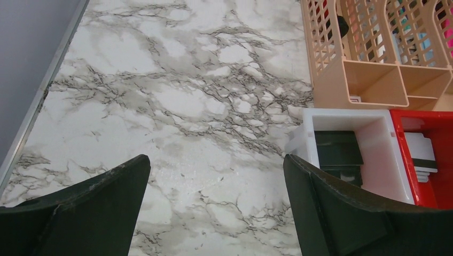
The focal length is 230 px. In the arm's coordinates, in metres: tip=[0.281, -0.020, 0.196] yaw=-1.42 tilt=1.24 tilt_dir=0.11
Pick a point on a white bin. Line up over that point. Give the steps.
White bin: at (382, 170)
Going straight down, the gripper lands at: (206, 191)
Offset right in the picture ≈ 0.224 m
Offset up in the picture ≈ 0.022 m
Picture right, in the arm's axes = (cos(yaw), sin(yaw)) = (cos(-1.42), sin(-1.42)) = (0.150, -0.989)
Picture up, in the arm's axes = (-sin(yaw), cos(yaw)) = (0.989, 0.150)
Move = offset right × picture right + offset up × picture up = 0.224 × (0.150, -0.989) + 0.022 × (0.989, 0.150) = (0.055, -0.218) m
Goal = tip + move = (0.281, -0.020) + (0.055, -0.218) = (0.336, -0.238) m
Distance to move = √(0.055² + (-0.218)²) = 0.225 m
Lined up to begin with (within 0.02 m)? 0.225 ≥ 0.02, so no
